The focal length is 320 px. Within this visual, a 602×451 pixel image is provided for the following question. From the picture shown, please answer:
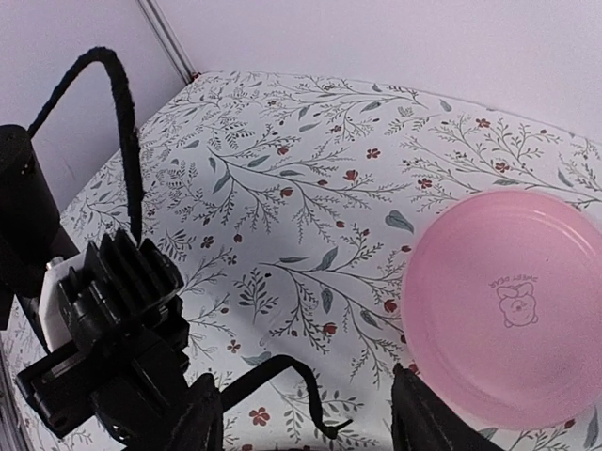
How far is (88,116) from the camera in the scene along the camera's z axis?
56.0 centimetres

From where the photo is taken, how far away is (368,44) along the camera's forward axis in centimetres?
39.1

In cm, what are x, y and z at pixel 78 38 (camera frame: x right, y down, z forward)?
(-45.6, -37.7, 46.7)

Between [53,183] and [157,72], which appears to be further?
[157,72]

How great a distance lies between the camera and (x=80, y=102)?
20.97 inches

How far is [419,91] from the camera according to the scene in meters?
0.400

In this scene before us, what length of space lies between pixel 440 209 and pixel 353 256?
0.096 metres

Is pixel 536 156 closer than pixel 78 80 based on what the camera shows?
Yes

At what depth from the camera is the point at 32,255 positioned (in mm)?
130

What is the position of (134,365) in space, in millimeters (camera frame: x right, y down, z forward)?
(-76, 64, 121)

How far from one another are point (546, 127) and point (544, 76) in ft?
0.215

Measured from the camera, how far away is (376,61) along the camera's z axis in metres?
0.406

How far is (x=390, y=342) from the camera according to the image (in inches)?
9.15

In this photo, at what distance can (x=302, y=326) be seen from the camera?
262 mm

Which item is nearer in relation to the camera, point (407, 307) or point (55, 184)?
point (407, 307)

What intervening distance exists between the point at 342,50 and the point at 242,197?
26.6cm

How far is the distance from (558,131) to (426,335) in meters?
0.303

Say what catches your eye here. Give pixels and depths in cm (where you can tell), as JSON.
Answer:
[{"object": "black cable", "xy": [122, 122]}, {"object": "pink plate", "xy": [508, 310], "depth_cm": 20.9}]
